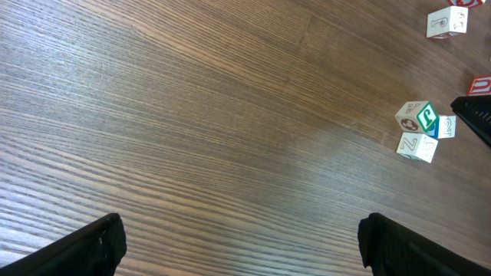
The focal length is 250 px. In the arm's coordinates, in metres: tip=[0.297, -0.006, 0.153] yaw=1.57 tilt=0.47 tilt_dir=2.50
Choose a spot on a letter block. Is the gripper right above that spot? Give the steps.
Letter block: pixel (421, 128)
Going straight down, the gripper lands at: (196, 157)
Error right in the picture ≈ 0.273 m
Error up in the picture ≈ 0.029 m
Picture right, in the arm's axes = (cos(yaw), sin(yaw)) = (cos(1.57), sin(1.57)) = (0.001, 1.000)
Picture up, in the arm's axes = (-sin(yaw), cos(yaw)) = (-1.000, 0.001)
Move = error right × picture right + error up × picture up = 0.273 × (0.001, 1.000) + 0.029 × (-1.000, 0.001) = (-0.029, 0.273) m
New position = tip + move = (0.297, -0.006) + (-0.029, 0.273) = (0.268, 0.267) m
Length of the move = √((-0.029)² + 0.273²) = 0.275 m
Lined up (within 0.02 m)? 0.275 ≥ 0.02, so no
